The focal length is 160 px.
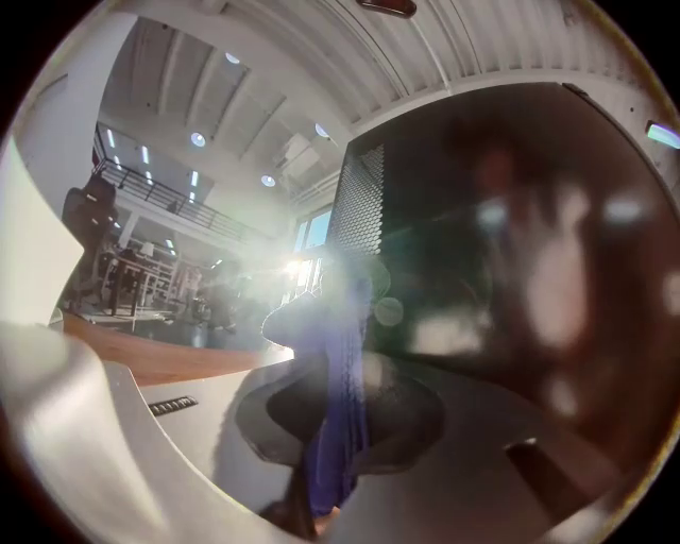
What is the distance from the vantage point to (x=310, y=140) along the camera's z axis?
394.0cm

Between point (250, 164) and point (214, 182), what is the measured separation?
5.209 ft

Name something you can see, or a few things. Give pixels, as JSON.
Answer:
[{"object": "bunched cloth", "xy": [338, 394]}]

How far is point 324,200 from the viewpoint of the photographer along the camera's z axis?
214.50 inches

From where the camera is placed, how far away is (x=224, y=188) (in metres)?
4.75

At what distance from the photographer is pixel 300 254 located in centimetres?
556.5

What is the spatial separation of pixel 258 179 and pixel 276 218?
6.009 ft

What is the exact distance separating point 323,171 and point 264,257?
419.7cm

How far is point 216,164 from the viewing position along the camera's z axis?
4.26 meters

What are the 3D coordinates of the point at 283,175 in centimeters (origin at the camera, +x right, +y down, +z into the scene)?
(-224.8, -357.6, 504.9)

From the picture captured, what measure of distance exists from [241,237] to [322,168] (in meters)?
4.03

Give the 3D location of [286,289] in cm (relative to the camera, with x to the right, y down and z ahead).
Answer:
(-212.9, 54.0, 557.2)

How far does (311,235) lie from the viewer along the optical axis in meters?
5.68

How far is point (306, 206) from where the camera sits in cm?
596.0

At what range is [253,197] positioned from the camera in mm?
5598
